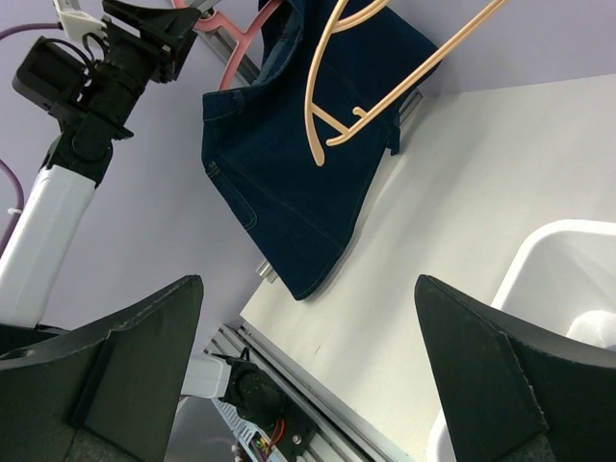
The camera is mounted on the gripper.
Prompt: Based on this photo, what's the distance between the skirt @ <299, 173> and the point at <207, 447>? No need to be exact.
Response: 56 centimetres.

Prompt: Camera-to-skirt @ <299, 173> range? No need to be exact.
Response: 70 centimetres.

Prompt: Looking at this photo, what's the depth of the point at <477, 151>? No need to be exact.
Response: 73 centimetres.

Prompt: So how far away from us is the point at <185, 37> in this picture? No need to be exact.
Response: 49 centimetres.

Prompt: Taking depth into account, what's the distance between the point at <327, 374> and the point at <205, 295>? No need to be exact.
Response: 37 centimetres.

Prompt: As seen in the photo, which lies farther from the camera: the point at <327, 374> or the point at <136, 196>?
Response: The point at <136, 196>.

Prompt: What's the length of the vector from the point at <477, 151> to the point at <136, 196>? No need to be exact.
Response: 67 centimetres.

